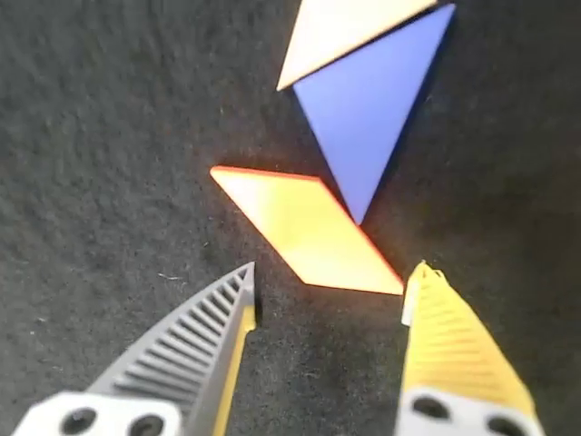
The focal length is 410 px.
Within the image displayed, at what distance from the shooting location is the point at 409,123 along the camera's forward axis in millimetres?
124

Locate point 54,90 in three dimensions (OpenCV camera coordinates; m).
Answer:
(-0.071, -0.038, 0.130)

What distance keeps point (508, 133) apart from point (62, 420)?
131mm

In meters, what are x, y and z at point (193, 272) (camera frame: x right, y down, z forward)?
(-0.030, 0.021, 0.145)

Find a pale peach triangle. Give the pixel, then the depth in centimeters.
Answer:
(350,28), 11.4 centimeters

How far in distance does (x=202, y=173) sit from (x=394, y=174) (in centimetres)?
6.1

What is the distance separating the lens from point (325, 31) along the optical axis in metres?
0.115

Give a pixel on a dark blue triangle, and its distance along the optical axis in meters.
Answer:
(372,117), 0.121 meters

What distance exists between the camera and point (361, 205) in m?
0.131

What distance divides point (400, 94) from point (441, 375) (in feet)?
0.245

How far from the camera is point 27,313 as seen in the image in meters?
0.156

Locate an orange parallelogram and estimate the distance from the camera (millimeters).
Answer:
(309,229), 131 millimeters

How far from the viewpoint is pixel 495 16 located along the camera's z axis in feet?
0.374

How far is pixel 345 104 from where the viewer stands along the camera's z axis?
121 mm

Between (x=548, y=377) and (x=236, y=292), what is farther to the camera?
(x=548, y=377)

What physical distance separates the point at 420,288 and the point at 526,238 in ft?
0.151

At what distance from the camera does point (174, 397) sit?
7.9 cm

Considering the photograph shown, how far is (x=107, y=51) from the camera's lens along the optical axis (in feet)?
0.410

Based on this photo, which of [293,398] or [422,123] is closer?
[422,123]
